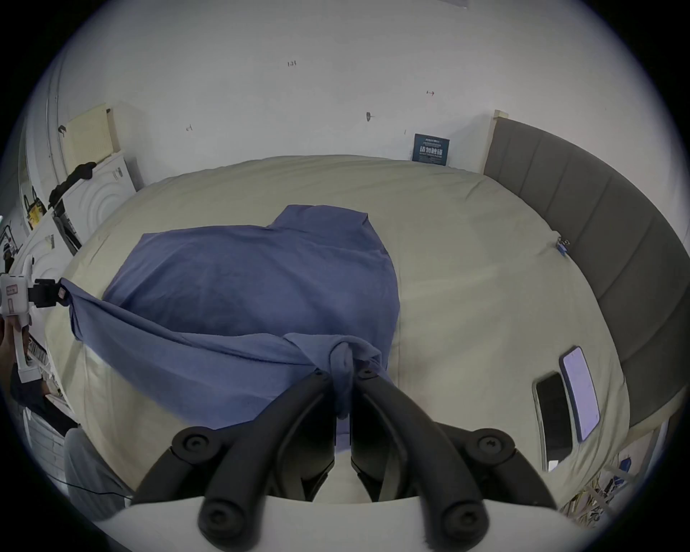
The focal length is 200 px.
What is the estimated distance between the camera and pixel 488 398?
18.0cm

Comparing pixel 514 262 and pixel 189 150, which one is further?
pixel 189 150

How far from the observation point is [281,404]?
6.8 centimetres

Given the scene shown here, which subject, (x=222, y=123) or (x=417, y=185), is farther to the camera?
(x=222, y=123)

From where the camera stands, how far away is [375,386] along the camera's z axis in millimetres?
80

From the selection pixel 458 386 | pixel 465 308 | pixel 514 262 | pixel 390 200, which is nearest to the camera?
pixel 458 386

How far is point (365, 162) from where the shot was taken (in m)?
0.696

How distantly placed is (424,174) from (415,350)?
0.610 m

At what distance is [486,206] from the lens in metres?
0.465

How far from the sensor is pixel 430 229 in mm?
390

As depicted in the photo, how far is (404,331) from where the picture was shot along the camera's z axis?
0.817ft

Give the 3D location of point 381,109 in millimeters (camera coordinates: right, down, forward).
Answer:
(156, -713, 676)

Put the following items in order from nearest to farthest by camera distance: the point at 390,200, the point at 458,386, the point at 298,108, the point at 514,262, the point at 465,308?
the point at 458,386, the point at 465,308, the point at 514,262, the point at 390,200, the point at 298,108

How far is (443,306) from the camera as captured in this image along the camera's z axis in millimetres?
271

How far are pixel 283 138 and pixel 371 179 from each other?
55.7 centimetres

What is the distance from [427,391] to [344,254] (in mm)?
225

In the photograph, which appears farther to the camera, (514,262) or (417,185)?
(417,185)

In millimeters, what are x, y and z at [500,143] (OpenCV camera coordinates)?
(655, -563, 574)

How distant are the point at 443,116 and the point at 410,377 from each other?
1000 millimetres

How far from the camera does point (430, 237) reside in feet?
1.221

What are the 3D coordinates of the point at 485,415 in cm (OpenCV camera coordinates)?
(16.7, 16.5, 16.7)

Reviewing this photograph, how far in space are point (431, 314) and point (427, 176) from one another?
53.3 cm

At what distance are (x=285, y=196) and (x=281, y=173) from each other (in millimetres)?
203
